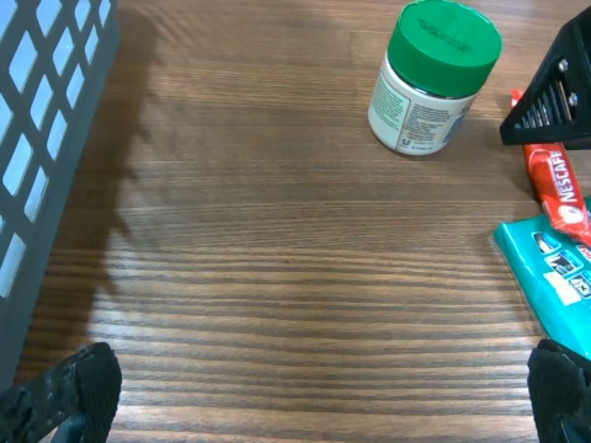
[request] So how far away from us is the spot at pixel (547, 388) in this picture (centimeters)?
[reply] around 8.1 cm
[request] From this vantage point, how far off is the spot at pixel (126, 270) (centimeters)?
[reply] around 23.4 cm
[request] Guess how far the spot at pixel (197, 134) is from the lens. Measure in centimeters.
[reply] around 28.6 cm
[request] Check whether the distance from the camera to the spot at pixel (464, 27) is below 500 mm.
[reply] yes
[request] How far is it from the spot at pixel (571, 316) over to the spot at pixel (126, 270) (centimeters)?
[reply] around 25.6 cm
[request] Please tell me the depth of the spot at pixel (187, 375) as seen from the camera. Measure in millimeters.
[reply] around 207 mm
